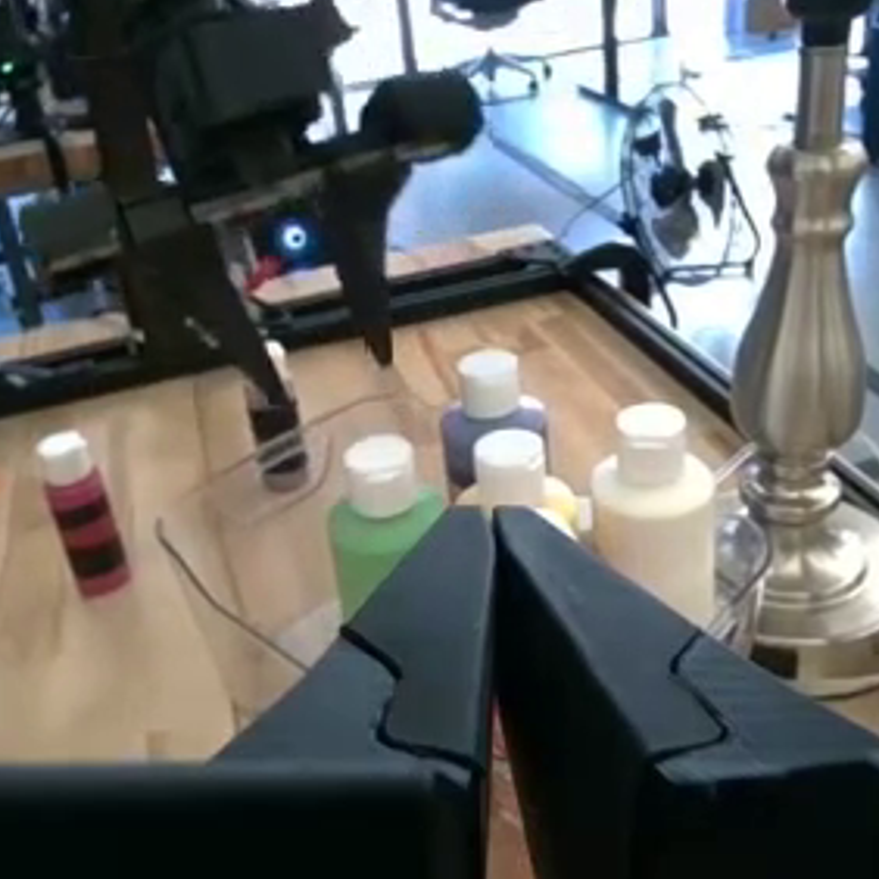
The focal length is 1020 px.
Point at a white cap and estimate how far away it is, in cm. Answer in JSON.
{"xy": [378, 459], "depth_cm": 39.6}
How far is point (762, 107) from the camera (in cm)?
346.2
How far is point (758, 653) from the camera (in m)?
0.478
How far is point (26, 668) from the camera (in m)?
0.563
